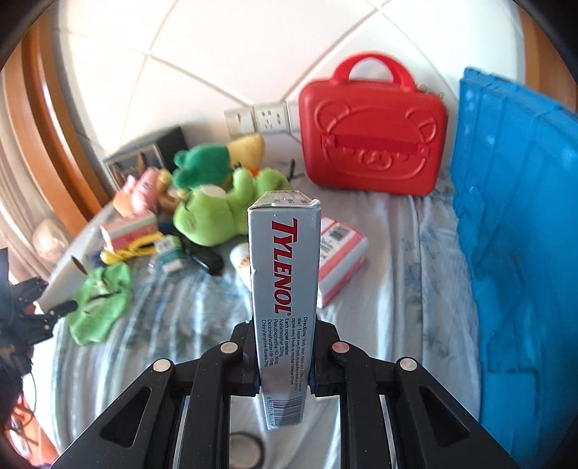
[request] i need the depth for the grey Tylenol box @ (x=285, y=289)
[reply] 6.3 cm
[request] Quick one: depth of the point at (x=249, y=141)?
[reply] 40.3 cm
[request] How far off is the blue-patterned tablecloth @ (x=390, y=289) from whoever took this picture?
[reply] 27.6 cm
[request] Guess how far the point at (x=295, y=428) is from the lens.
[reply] 18.5 cm
